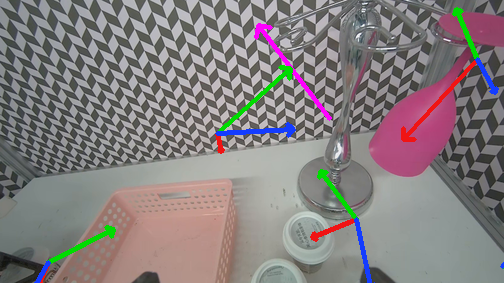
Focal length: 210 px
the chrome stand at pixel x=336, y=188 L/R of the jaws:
right
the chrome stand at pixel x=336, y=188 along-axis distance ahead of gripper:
282 millimeters
